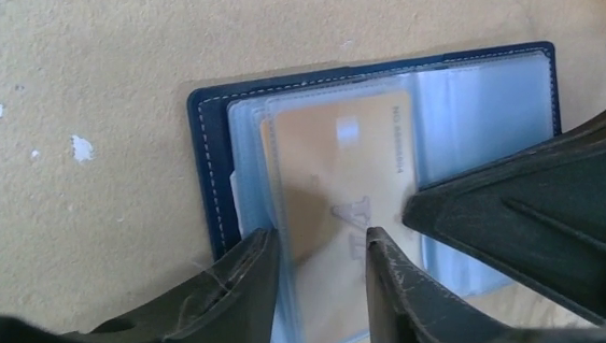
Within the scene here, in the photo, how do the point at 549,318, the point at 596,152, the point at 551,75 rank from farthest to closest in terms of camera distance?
1. the point at 549,318
2. the point at 551,75
3. the point at 596,152

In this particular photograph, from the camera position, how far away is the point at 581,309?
0.148 metres

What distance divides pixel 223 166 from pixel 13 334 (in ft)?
0.369

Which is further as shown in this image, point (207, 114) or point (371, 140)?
point (371, 140)

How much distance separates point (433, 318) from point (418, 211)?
9.8cm

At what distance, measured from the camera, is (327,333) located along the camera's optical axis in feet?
0.563

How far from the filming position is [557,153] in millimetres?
146

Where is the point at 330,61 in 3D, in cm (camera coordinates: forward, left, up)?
(16.2, -1.0, 3.9)

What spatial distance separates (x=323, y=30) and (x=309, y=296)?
0.093 m

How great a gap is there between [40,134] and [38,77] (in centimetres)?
1.5

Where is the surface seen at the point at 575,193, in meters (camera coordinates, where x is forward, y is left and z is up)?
(0.149, -0.092, -0.007)

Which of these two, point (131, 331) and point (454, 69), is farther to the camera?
point (454, 69)

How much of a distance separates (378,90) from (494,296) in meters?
0.123

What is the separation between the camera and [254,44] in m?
0.150

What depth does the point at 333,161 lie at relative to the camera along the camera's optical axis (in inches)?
6.37

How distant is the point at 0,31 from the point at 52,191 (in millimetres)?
43

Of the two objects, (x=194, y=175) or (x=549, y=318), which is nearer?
(x=194, y=175)

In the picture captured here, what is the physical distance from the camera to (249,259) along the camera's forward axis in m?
0.114

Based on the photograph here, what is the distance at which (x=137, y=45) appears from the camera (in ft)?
0.443

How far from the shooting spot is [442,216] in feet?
0.546

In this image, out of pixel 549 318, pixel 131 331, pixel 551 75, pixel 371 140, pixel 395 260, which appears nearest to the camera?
pixel 131 331

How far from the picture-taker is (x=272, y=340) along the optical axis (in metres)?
0.163

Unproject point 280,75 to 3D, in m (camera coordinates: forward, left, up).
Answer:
(0.155, 0.007, 0.032)
